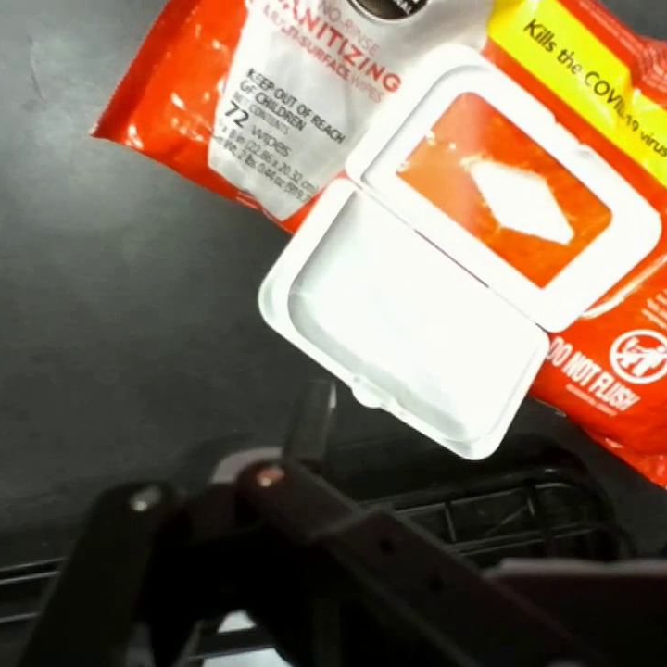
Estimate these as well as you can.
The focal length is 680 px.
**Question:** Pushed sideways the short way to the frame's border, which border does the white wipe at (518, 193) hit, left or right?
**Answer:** right

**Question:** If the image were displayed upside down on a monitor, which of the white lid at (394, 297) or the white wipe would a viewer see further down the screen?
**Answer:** the white wipe

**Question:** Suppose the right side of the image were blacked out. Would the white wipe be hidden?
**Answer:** yes

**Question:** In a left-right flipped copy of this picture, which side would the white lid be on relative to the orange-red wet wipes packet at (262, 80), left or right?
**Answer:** left

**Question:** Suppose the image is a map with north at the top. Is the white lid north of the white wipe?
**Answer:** no

